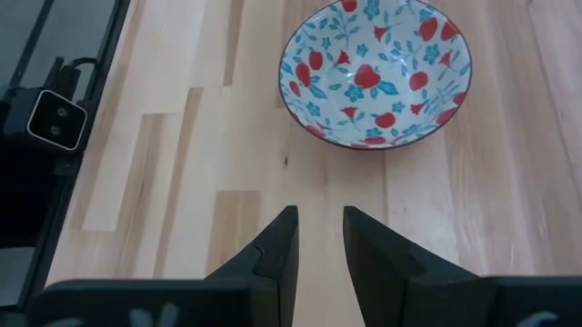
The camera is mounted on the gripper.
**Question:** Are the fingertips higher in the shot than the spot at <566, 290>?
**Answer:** Yes.

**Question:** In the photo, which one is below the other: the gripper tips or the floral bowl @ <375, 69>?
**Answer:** In the photo, the gripper tips are below the floral bowl @ <375, 69>.

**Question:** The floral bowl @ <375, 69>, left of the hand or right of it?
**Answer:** Right, no doubt.

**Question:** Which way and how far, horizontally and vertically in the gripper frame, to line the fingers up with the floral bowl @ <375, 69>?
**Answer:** You'd move 5.6 cm to the right and 4.4 cm up.

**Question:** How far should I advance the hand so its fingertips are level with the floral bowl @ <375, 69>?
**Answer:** Still 15.3 cm.

